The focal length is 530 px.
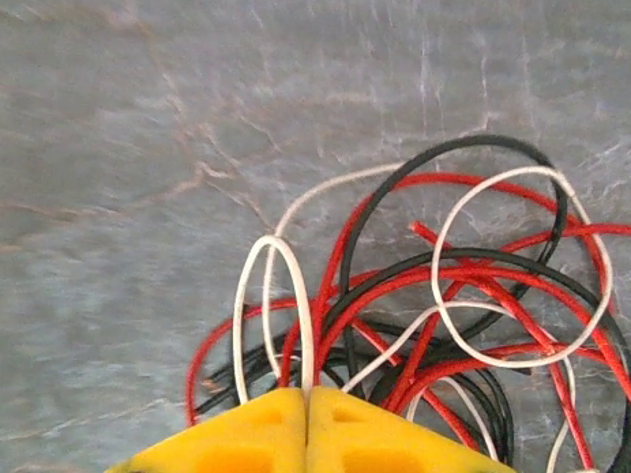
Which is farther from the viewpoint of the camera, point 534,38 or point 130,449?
point 130,449

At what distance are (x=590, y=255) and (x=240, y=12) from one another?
152mm

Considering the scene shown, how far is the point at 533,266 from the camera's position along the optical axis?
0.565 feet

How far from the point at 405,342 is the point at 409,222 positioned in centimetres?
4.3

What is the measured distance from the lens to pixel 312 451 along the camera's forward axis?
7.0 centimetres

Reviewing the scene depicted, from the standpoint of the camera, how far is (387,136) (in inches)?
7.53

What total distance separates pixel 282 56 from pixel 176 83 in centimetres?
4.2

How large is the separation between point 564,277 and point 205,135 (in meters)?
0.135

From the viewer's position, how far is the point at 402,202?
19.2cm

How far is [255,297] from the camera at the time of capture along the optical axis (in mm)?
201

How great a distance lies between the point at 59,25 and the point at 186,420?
0.162 m

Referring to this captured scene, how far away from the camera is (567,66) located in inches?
7.19

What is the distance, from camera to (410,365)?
6.89 inches

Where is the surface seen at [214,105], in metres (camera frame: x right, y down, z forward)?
(-0.038, -0.049, 0.198)

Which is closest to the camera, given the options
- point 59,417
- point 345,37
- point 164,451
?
point 164,451

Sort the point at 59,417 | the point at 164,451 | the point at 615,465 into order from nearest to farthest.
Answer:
the point at 164,451
the point at 615,465
the point at 59,417

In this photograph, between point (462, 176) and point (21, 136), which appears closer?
point (462, 176)

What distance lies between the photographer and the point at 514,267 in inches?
7.31

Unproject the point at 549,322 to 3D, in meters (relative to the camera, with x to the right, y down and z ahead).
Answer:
(0.082, 0.030, 0.188)

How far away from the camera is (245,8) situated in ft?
0.639

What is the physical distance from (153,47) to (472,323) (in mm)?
157

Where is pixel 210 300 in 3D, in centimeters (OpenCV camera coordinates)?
(-4.0, 2.4, 20.2)
